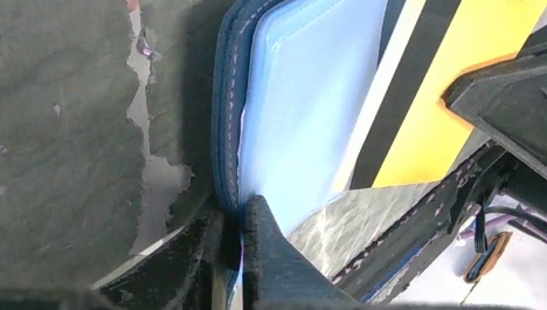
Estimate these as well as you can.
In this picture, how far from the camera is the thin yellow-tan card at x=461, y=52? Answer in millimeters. The camera is 165 millimeters from the thin yellow-tan card at x=461, y=52.
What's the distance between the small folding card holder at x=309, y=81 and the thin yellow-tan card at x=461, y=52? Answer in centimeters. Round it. 6 centimeters
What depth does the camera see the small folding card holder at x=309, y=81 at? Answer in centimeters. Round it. Its depth is about 13 centimeters.
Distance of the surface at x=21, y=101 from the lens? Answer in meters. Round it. The depth is 0.09 meters.
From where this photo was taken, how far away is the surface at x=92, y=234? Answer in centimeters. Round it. It's roughly 12 centimeters from the lens.
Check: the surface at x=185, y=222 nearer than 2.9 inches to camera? No
